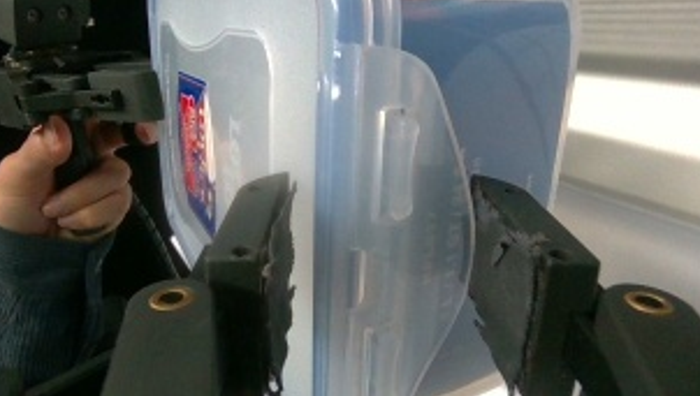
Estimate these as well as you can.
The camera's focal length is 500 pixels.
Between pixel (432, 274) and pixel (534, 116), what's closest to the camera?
Pixel (432, 274)
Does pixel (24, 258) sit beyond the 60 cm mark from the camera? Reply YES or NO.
NO
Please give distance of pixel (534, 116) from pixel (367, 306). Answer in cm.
6.5 cm
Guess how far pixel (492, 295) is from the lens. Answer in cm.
9.4 cm
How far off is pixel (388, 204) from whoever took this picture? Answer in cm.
9.3 cm
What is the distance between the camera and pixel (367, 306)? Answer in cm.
9.5 cm
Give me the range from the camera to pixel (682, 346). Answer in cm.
6.4 cm
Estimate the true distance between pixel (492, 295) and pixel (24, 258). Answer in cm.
32.2 cm
